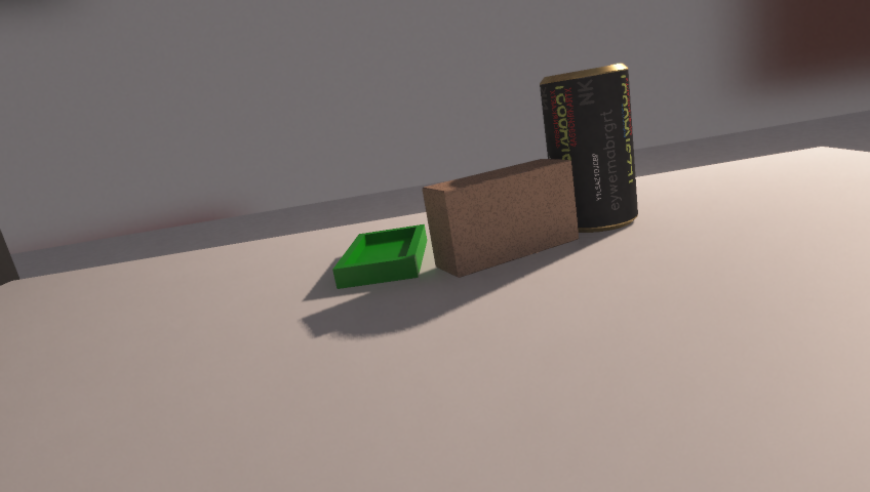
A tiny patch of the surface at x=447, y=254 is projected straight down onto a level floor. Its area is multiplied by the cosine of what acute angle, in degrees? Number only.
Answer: 90
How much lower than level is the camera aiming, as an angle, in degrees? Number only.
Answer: 15
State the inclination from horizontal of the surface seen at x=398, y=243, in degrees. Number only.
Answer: 1
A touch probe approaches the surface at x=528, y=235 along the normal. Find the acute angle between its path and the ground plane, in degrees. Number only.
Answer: 0
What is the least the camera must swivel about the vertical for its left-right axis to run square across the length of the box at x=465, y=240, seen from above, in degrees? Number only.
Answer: 67
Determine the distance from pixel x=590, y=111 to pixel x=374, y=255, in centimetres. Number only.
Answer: 20
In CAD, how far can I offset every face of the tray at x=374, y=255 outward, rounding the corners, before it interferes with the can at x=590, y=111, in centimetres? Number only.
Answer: 11
